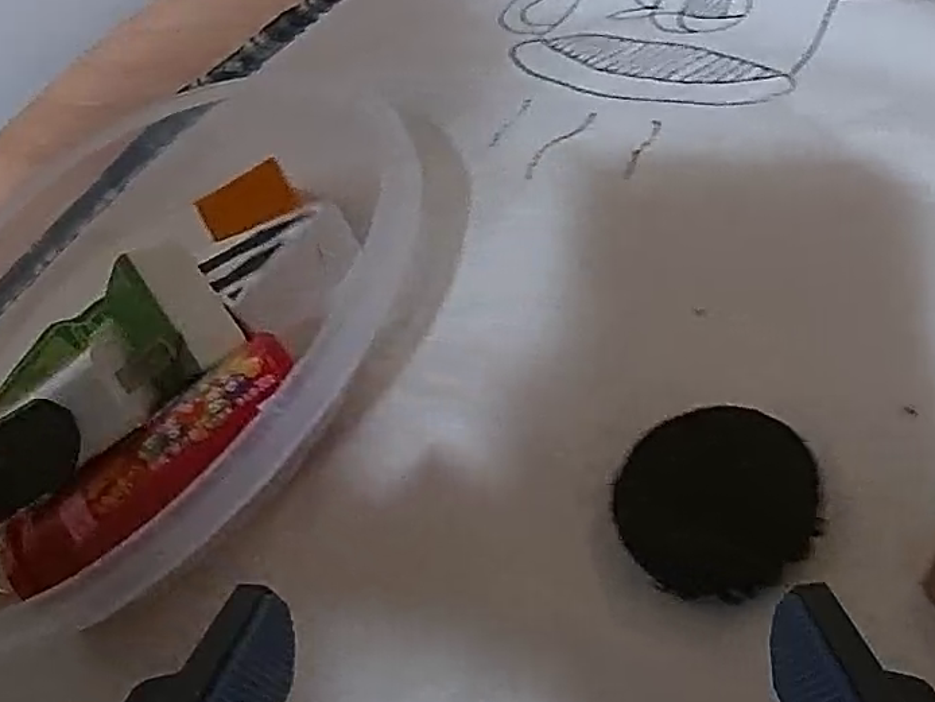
(1) Suppose the white cloth @ (x=802, y=266) gets nudged to the right in the picture; would it end up more centred?
Solution: No
(2) If I flick the black disc @ (x=718, y=504) sideways toward whichever left-or-right border of the image is farthest, does it go left or right?
Solution: Left
